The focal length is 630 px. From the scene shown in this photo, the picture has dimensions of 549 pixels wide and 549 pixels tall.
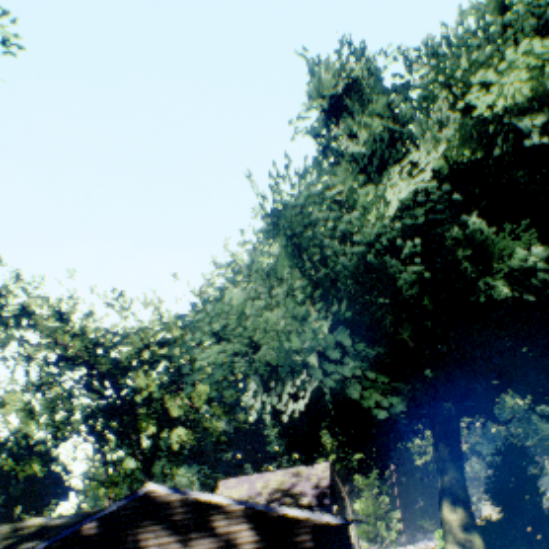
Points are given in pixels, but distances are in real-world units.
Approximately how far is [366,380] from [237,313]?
6.49 m

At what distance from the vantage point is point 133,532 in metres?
21.5

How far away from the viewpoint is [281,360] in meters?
27.3

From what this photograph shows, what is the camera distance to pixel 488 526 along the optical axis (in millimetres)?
41159

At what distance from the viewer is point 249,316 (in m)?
27.5

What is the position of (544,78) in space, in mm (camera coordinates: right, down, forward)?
(8467, -6014, 19895)

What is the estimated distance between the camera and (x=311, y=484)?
60438 millimetres

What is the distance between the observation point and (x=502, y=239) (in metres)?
21.0

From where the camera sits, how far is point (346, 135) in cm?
2923

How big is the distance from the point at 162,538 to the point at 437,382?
1181 centimetres

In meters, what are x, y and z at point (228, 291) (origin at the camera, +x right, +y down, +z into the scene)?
(-1.97, 0.99, 30.60)

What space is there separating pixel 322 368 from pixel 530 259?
10330mm

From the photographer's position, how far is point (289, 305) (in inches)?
1107

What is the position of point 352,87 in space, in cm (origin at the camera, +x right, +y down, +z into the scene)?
(381, -824, 3057)

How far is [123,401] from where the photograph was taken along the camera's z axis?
42624 mm

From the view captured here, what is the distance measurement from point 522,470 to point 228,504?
27.6 metres
